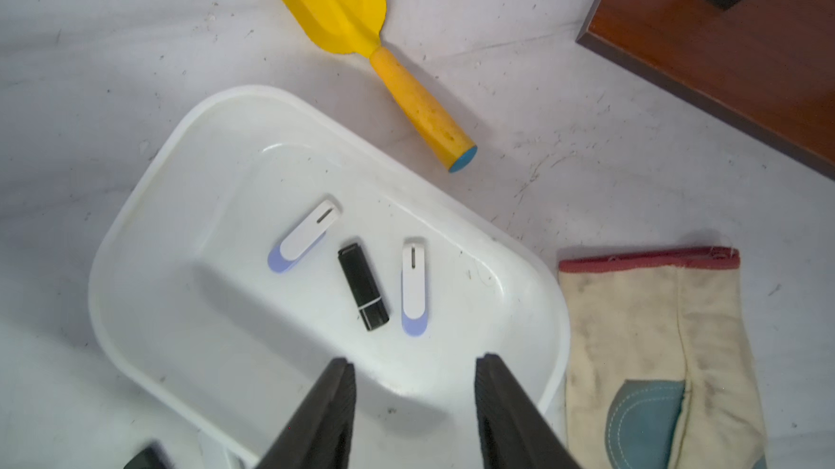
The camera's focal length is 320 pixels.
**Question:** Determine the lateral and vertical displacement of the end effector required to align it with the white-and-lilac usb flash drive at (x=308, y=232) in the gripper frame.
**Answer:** 7.8 centimeters to the left, 4.0 centimeters down

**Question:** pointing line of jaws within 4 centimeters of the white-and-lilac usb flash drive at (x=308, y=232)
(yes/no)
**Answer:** no

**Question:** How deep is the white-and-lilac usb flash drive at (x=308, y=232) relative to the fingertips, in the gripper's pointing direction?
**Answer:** 13.3 centimeters

